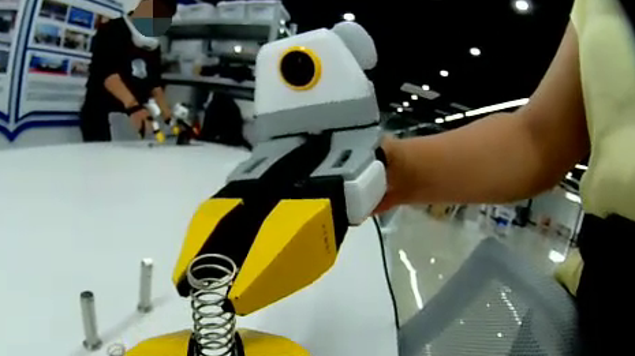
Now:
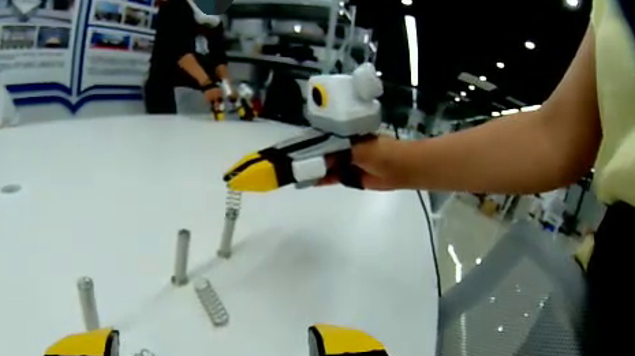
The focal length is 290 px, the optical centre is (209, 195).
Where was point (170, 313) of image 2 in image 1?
out of view
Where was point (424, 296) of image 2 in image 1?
[381, 330]
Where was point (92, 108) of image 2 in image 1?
[29, 135]
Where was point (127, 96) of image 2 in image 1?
[64, 122]
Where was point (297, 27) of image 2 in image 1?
[237, 48]
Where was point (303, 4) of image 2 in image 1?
[244, 24]
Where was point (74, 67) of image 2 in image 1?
[12, 92]
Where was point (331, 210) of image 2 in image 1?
hidden
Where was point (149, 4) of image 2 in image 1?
[89, 27]
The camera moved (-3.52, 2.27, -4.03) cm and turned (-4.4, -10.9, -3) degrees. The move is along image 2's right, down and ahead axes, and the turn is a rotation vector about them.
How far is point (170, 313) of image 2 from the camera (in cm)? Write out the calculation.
Match in image 1: out of view, so can't triangulate
Depth ≈ 24.1 cm
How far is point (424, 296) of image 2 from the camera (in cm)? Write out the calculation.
Match in image 1: (381, 330)
Lens distortion: too large to triangulate
Depth ≈ 28.8 cm
